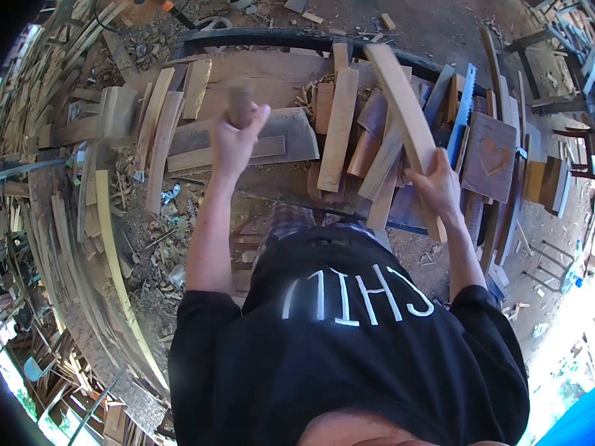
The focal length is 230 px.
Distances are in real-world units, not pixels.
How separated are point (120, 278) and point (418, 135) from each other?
2.310m

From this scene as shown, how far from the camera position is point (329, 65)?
19.59 inches

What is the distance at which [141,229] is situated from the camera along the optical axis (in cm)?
149.1

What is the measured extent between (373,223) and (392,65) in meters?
0.357

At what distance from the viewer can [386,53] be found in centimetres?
32.2

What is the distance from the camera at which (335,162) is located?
50.5 centimetres

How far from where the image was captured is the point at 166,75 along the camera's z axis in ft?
1.649

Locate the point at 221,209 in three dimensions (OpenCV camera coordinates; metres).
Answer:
(-0.105, -0.018, 0.303)

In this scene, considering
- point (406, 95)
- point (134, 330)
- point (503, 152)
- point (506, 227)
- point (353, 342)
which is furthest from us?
point (134, 330)

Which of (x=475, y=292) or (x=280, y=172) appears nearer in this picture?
(x=475, y=292)

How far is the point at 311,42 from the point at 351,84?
212mm

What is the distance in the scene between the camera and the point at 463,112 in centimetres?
42.5

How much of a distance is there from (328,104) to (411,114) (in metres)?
0.230

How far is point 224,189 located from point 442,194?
34.2 cm

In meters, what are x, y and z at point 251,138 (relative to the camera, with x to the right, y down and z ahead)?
(-0.064, -0.113, 0.290)

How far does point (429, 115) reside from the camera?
472 millimetres

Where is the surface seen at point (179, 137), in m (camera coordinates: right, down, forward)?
(-0.308, -0.217, 0.503)

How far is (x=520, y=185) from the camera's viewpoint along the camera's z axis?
0.458m

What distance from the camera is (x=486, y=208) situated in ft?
1.708

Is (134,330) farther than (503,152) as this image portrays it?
Yes

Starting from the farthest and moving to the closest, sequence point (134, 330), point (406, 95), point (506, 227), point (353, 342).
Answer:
point (134, 330) > point (506, 227) > point (406, 95) > point (353, 342)

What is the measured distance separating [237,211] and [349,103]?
3.289 feet

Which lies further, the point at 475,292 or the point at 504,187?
the point at 504,187
